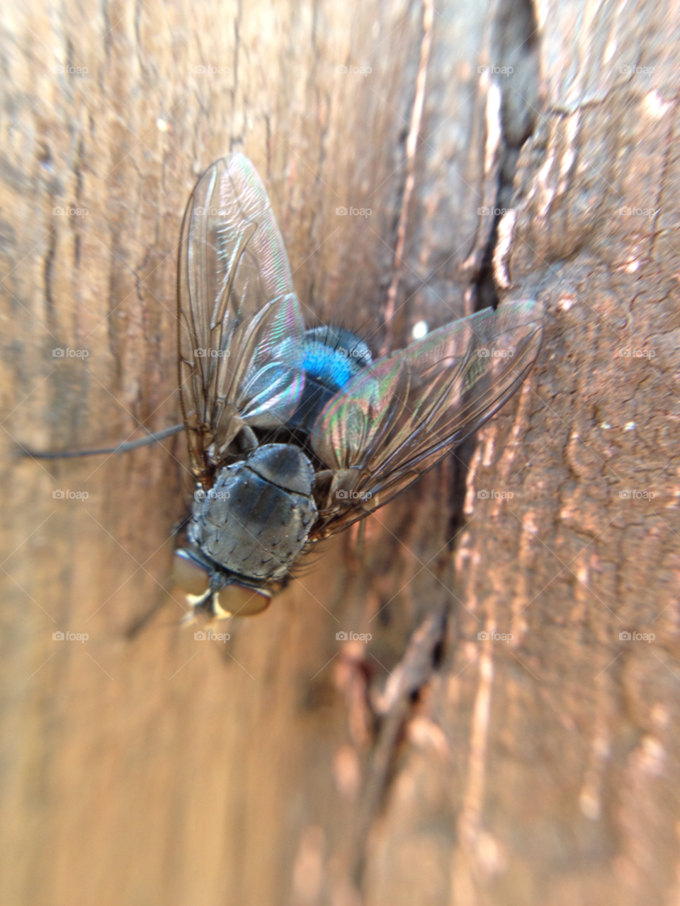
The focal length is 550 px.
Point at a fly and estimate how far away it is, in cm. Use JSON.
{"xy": [303, 400], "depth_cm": 1.6}
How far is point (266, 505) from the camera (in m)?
0.015
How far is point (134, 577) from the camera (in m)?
0.014
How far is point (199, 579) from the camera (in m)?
0.015
